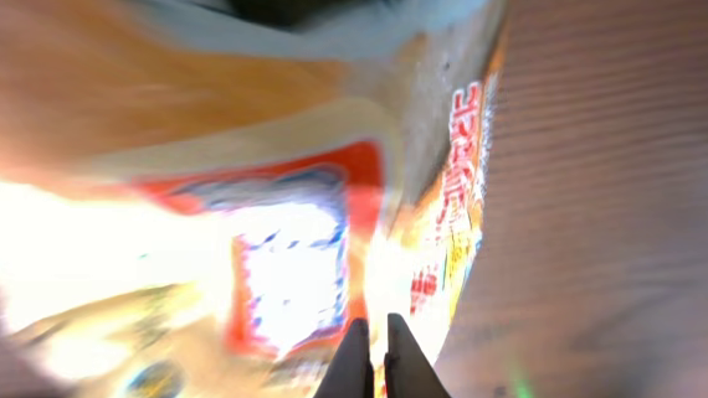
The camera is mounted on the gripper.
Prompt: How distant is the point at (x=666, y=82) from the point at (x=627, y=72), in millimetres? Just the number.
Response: 15

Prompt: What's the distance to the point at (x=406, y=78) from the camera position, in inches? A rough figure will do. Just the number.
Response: 4

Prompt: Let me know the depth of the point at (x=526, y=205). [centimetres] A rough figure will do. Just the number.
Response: 14

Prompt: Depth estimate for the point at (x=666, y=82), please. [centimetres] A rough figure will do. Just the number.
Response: 12

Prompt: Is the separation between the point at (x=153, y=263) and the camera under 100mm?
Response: no

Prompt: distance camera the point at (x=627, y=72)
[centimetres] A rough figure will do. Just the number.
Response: 11

